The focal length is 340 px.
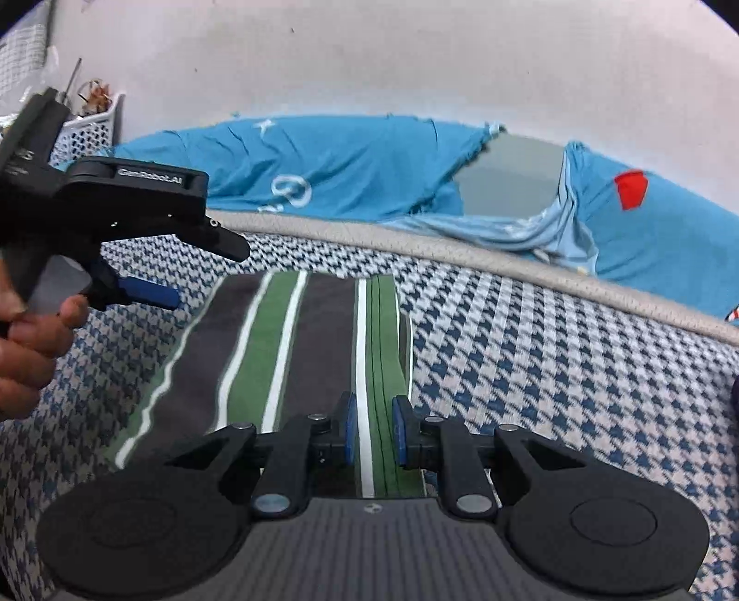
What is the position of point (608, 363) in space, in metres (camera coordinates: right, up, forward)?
(0.214, -0.037, 0.257)

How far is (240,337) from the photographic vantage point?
230mm

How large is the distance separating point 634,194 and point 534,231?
0.519 ft

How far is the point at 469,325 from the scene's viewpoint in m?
0.303

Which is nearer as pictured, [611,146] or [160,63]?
[611,146]

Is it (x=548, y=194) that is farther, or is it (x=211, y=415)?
(x=548, y=194)

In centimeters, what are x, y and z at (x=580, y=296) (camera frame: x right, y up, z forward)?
(24.3, 3.0, 35.0)

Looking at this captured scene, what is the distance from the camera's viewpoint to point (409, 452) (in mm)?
92

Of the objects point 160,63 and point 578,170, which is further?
point 160,63

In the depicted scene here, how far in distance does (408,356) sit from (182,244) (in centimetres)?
41.1

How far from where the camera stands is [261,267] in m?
0.390

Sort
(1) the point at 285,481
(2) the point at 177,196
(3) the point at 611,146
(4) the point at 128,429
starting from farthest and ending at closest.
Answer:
(3) the point at 611,146 → (4) the point at 128,429 → (2) the point at 177,196 → (1) the point at 285,481

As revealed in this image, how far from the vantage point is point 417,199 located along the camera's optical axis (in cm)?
41.8

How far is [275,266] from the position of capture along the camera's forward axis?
0.393 meters

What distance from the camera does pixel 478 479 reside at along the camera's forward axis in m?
0.064

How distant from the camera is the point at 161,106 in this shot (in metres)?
0.608

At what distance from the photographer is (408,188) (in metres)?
0.421

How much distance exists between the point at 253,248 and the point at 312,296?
22.9 cm

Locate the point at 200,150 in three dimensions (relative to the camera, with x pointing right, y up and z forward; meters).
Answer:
(-0.316, 0.317, 0.523)

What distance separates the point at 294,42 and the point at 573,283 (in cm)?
59.4

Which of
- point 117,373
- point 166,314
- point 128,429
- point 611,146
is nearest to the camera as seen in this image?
point 128,429

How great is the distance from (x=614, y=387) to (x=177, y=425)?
1.066 ft

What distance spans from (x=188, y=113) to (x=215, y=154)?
240 mm
